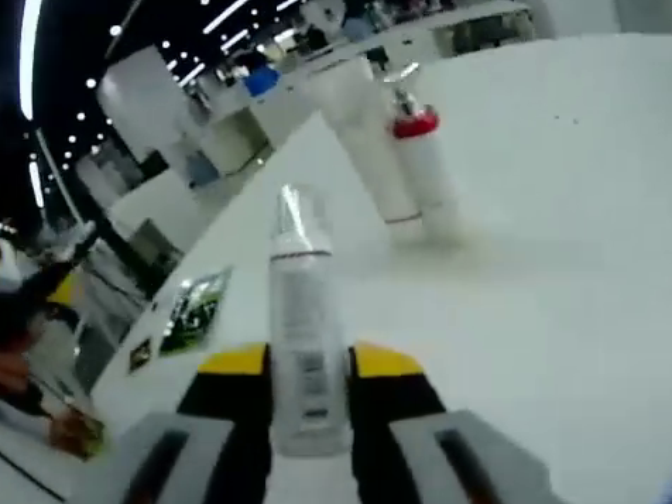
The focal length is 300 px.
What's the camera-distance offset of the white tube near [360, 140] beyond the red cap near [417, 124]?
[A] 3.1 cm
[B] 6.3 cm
[A] 3.1 cm
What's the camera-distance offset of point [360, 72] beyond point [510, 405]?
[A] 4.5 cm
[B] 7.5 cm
[A] 4.5 cm
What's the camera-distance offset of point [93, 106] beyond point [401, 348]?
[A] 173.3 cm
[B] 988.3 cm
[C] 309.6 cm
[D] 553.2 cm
[C] 309.6 cm
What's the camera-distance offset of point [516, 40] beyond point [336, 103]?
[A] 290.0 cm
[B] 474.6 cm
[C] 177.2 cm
[C] 177.2 cm
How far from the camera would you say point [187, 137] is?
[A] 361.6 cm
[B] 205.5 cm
[A] 361.6 cm
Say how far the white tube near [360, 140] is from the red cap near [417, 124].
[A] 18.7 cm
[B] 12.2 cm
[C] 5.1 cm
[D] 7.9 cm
[C] 5.1 cm
